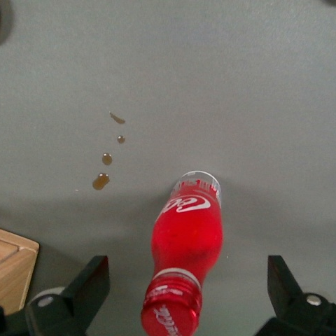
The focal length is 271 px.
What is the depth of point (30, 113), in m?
0.289
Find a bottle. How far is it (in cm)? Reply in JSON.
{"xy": [184, 263], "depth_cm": 14.9}
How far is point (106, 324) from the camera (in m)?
0.347
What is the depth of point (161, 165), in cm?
29.8
